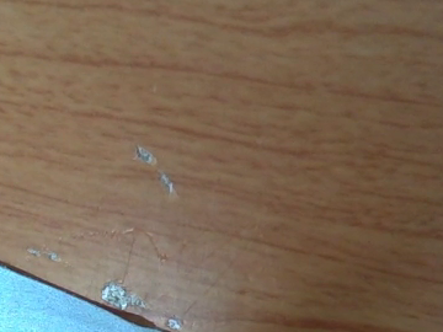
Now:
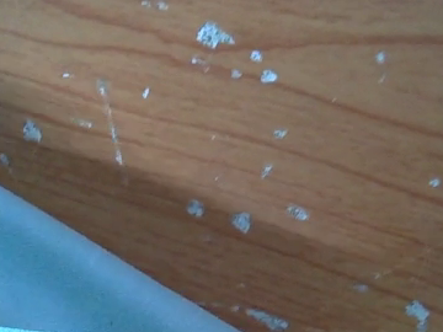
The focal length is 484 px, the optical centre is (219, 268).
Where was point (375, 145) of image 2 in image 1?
out of view
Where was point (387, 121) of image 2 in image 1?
out of view
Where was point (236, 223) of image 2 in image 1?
out of view
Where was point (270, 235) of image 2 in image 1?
out of view
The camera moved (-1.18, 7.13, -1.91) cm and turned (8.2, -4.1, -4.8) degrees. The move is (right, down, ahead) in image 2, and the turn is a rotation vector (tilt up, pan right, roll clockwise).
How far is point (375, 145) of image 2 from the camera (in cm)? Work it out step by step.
Same point in image 1: out of view, so can't triangulate
Depth ≈ 10.4 cm
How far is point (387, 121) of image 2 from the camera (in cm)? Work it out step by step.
Same point in image 1: out of view, so can't triangulate
Depth ≈ 10.2 cm
